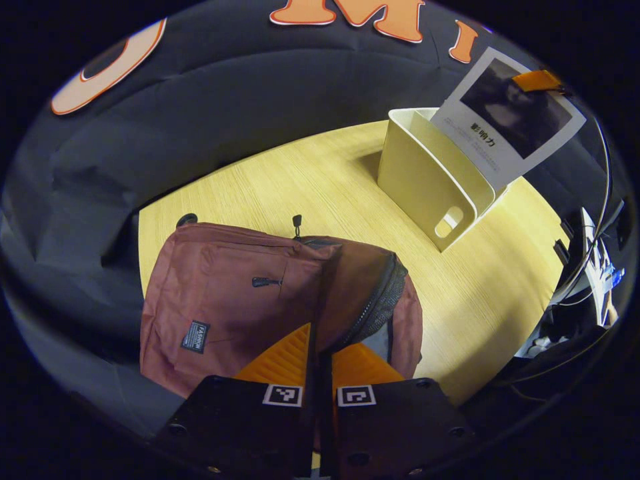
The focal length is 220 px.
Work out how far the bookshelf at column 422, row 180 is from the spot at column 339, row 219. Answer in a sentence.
They're about 0.168 metres apart.
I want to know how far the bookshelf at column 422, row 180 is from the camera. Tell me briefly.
Close to 0.310 metres.
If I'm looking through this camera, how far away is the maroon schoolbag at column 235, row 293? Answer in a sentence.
I'd say 0.236 metres.
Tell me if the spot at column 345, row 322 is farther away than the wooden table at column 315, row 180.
No.
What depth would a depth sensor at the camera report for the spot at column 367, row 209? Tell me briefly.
Around 0.400 metres.
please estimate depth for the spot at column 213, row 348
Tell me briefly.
Looks like 0.197 metres.
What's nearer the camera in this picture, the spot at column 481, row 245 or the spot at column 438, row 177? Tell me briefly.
Going with the spot at column 438, row 177.
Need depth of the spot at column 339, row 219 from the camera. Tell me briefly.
Depth: 0.388 metres.
